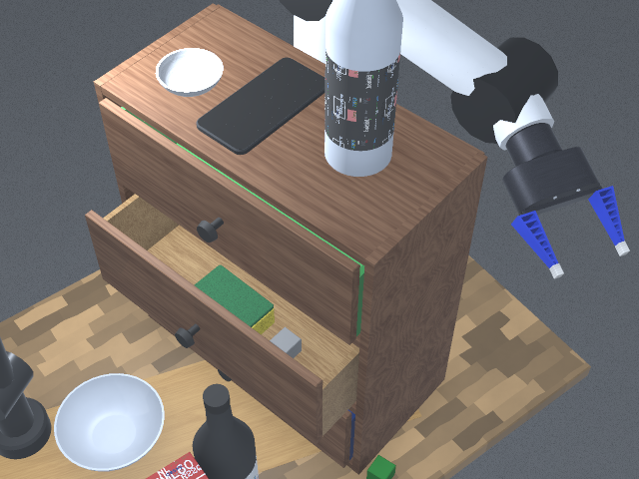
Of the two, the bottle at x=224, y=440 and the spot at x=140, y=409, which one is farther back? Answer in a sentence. That's the spot at x=140, y=409.
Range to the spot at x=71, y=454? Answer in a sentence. Its depth is about 4.4 ft.
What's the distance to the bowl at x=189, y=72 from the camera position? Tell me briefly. Depth: 3.8 ft.
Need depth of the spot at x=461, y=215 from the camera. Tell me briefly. About 3.6 ft from the camera.
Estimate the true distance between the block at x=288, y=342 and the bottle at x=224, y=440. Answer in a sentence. It's about 0.6 ft.
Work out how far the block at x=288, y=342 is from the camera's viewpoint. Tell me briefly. 4.1 ft.
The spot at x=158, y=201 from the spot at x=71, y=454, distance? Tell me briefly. roughly 1.3 ft
